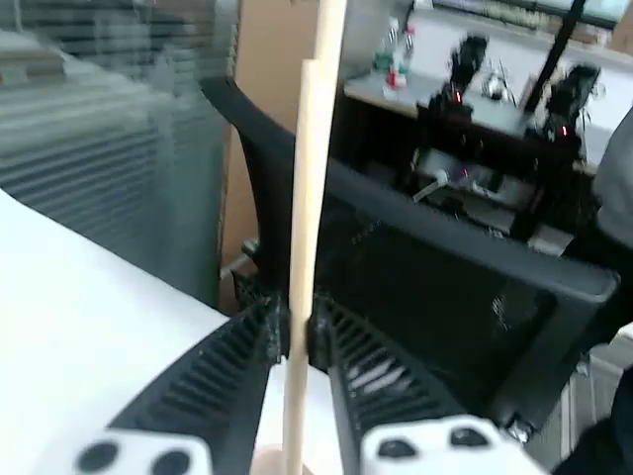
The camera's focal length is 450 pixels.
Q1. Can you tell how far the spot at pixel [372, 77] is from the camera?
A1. It's about 188.7 cm away.

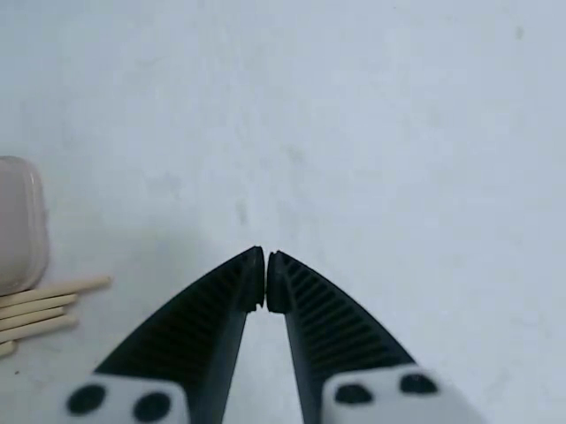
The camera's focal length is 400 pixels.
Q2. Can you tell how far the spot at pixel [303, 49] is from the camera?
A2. It's about 21.7 cm away.

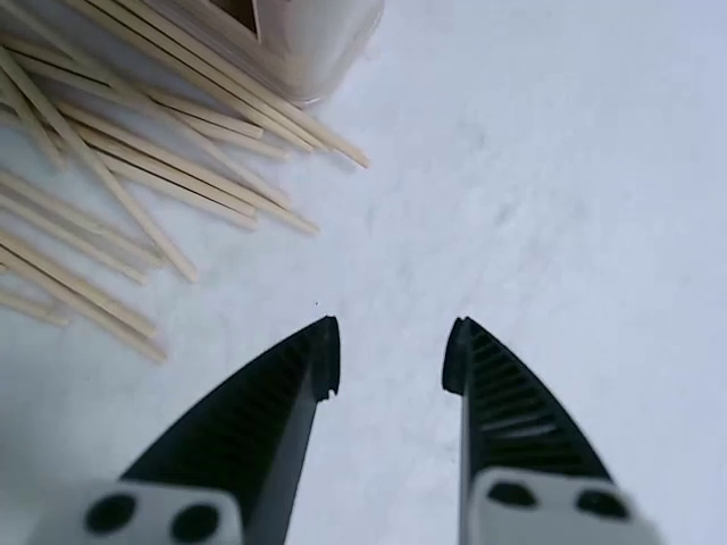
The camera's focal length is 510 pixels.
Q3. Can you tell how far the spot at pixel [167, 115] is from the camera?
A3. It's about 22.9 cm away.

